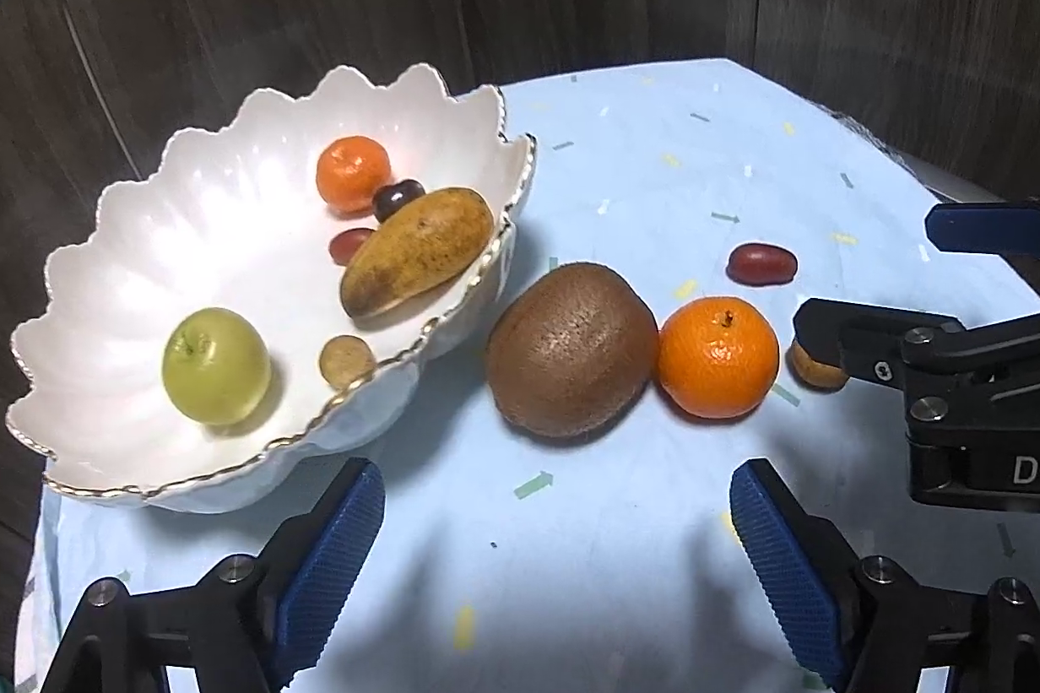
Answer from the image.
Which side edge of the image does the dark cherry at (385, 199) fail to be nearer to than the kiwi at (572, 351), left or right?

Right.

If the two were slid sideways, each keeping its distance from the camera, until they overlapped in the picture, which of the dark cherry at (385, 199) or the green apple would be on top?

The green apple.

If x increases rightward in the image, is the image x of the dark cherry at (385, 199) minus the image x of the kiwi negative or positive?

Negative.

From the middle of the image, which direction, right or left, should a sideways sweep go so that it reaches the border having never met the white scalloped bowl at (230, 222)?

Right.

Pulling the green apple to centre it in the picture: is the leading edge its right or left side?

Right.

